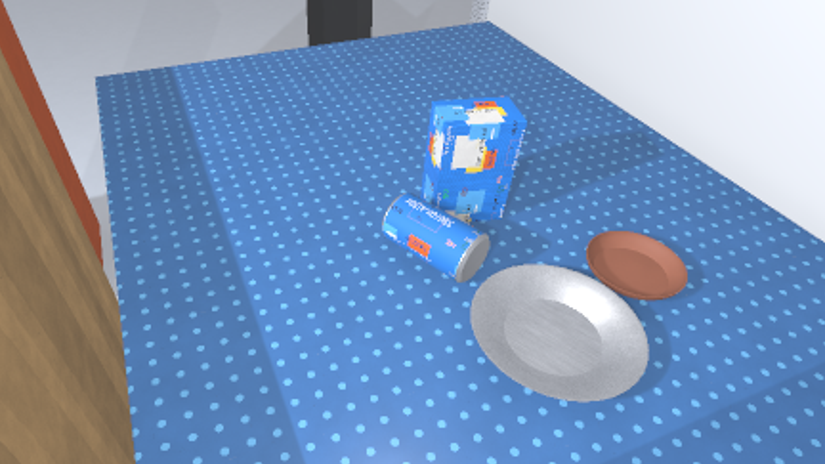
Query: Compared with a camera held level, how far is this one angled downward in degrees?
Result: 41
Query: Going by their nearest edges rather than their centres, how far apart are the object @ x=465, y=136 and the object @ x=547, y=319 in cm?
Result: 11.0
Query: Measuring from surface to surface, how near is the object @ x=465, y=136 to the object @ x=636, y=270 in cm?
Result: 11.7
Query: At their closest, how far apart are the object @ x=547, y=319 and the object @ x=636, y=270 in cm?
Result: 1.0
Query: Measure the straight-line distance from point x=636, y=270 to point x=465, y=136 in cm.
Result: 27.7
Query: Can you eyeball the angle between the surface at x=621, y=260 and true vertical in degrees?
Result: 90
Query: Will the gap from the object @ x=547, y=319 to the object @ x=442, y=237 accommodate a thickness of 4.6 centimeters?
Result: no
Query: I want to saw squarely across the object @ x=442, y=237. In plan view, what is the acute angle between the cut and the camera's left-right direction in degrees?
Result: 55
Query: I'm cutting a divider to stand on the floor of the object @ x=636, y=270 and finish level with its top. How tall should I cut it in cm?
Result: 1.7
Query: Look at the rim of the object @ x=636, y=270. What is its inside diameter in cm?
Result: 11.5
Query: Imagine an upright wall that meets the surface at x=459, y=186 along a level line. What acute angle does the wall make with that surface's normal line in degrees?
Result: 90
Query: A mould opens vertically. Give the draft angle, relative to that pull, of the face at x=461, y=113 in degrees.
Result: 90
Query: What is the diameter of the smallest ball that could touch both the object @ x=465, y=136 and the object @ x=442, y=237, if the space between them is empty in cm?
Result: 1.3
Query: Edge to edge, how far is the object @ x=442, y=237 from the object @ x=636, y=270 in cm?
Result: 12.5
